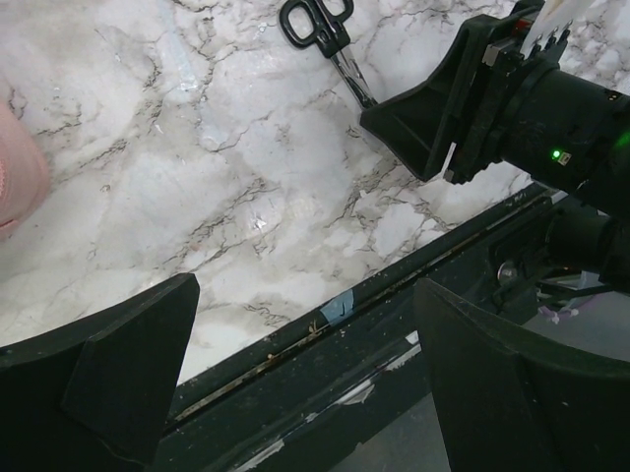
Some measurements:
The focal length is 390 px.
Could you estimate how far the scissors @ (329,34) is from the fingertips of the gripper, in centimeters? 22.2 cm.
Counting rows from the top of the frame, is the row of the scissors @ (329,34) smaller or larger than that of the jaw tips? Smaller.
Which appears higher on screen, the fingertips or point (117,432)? The fingertips.
